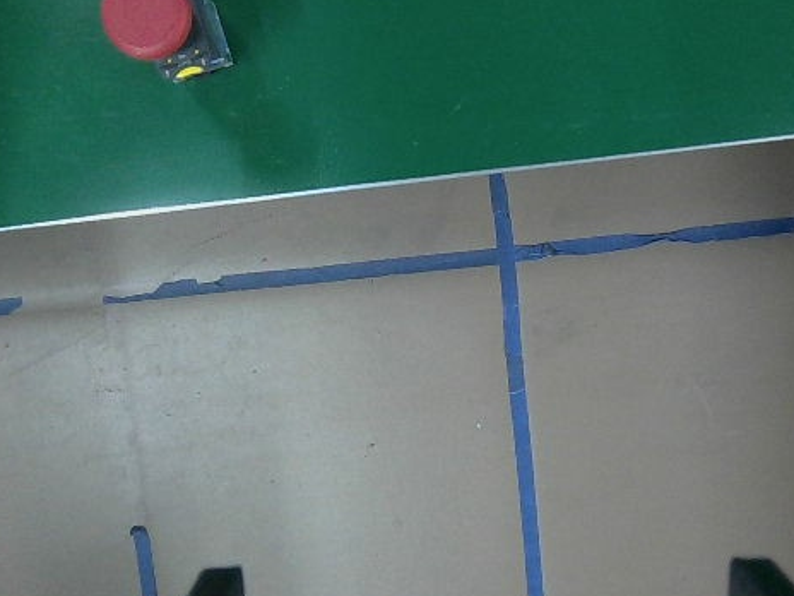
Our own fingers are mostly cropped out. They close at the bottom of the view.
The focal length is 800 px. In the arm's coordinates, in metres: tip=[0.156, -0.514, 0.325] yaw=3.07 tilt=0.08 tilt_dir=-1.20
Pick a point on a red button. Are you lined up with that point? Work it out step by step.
Red button: pixel (148, 11)
Going straight down, the gripper lands at: (464, 367)
Error right in the picture ≈ -0.138 m
Error up in the picture ≈ 0.180 m
Picture right, in the arm's axes = (cos(yaw), sin(yaw)) = (cos(3.07), sin(3.07)) = (-0.997, 0.072)
Picture up, in the arm's axes = (-sin(yaw), cos(yaw)) = (-0.072, -0.997)
Move = error right × picture right + error up × picture up = -0.138 × (-0.997, 0.072) + 0.180 × (-0.072, -0.997) = (0.125, -0.189) m
Goal = tip + move = (0.156, -0.514) + (0.125, -0.189) = (0.281, -0.703) m
Length of the move = √(0.125² + (-0.189)²) = 0.227 m
Lined up (within 0.02 m)? 0.227 ≥ 0.02, so no
